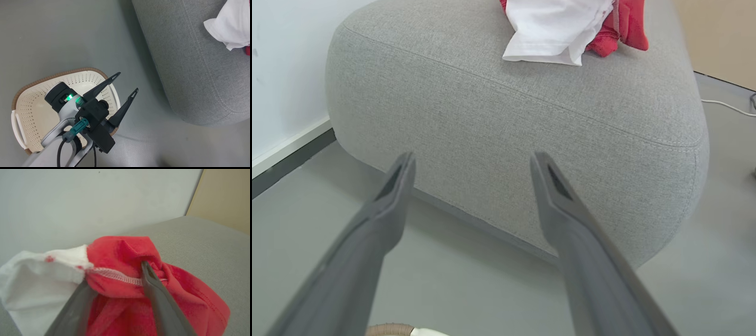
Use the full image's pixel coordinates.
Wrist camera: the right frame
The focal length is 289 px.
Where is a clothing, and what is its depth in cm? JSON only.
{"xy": [560, 14], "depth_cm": 31.3}
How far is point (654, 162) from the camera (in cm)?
31.3
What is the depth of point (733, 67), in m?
1.15
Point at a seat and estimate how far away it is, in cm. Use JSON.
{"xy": [506, 121], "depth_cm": 34.3}
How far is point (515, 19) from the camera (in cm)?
33.6
